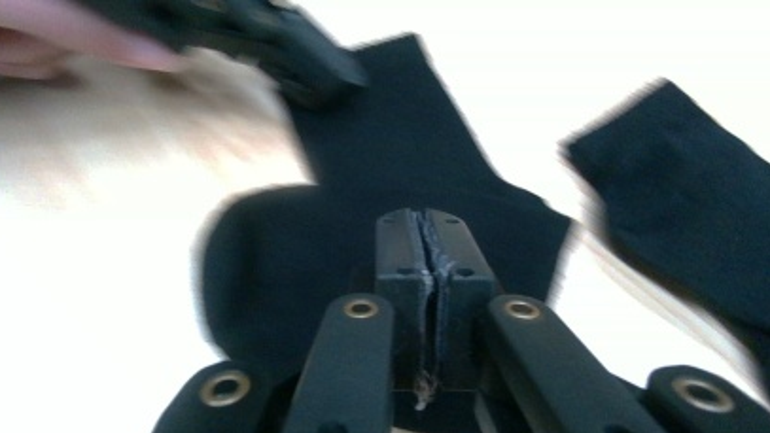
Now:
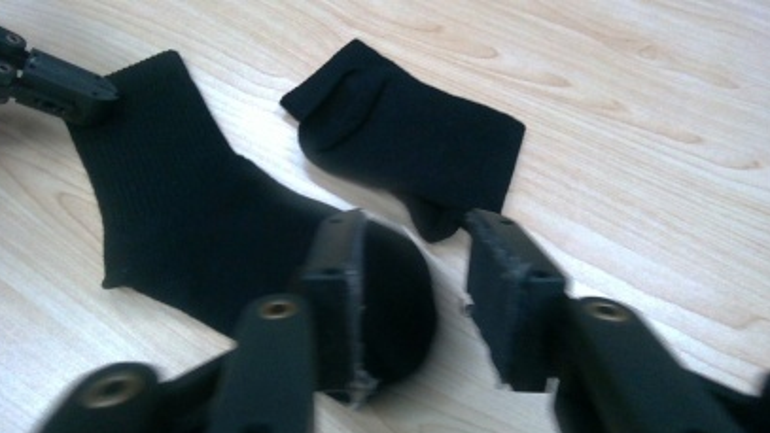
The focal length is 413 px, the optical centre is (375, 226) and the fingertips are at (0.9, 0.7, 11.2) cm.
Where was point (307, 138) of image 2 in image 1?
[607, 201]
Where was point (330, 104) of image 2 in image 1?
[646, 165]
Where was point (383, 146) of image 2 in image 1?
[717, 245]
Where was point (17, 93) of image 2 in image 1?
[260, 55]
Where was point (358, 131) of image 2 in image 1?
[684, 214]
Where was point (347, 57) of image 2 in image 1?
[662, 103]
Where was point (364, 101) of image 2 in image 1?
[692, 171]
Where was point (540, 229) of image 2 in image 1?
out of view
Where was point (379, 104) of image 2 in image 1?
[716, 182]
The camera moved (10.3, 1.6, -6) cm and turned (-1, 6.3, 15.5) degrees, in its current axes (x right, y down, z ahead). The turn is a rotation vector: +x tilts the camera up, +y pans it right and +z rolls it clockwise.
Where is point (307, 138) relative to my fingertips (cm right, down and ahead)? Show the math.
Same point in image 1: (607, 201)
Lens distortion: small
Without the rotation = (607, 201) rotated by (1, -6.3, -15.5) degrees = (536, 143)
Disparity in x = 536 - 307 = 229 px
Pixels from centre = 536 - 375 = 161 px
Depth = (focal length * move right - pixels from centre * move ahead) / disparity = (413 * 10.3 - 161 * (-6)) / 229 = (4253.9 - (-966)) / 229 = 5219.9 / 229 = 22.8 cm
Right of the camera = (x - centre x) * depth / focal length = (307 - 375) * 22.8 / 413 = -3.8 cm
Down from the camera = (y - centre y) * depth / focal length = (138 - 226) * 22.8 / 413 = -4.9 cm
Offset = (right, down, depth) - fingertips = (-3.8, -4.9, 22.8) - (0.9, 0.7, 11.2) = (-4.7, -5.6, 11.6) cm
Between the fingers? no
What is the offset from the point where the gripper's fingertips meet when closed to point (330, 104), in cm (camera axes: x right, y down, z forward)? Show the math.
Same point in image 1: (646, 165)
Lens distortion: small
Without the rotation = (646, 165) rotated by (1, -6.3, -15.5) degrees = (562, 101)
Disparity in x = 562 - 330 = 232 px
Pixels from centre = 562 - 375 = 187 px
Depth = (focal length * move right - pixels from centre * move ahead) / disparity = (413 * 10.3 - 187 * (-6)) / 232 = (4253.9 - (-1122)) / 232 = 5375.9 / 232 = 23.2 cm
Right of the camera = (x - centre x) * depth / focal length = (330 - 375) * 23.2 / 413 = -2.5 cm
Down from the camera = (y - centre y) * depth / focal length = (104 - 226) * 23.2 / 413 = -6.9 cm
Offset = (right, down, depth) - fingertips = (-2.5, -6.9, 23.2) - (0.9, 0.7, 11.2) = (-3.4, -7.6, 12.0) cm
Between the fingers? no
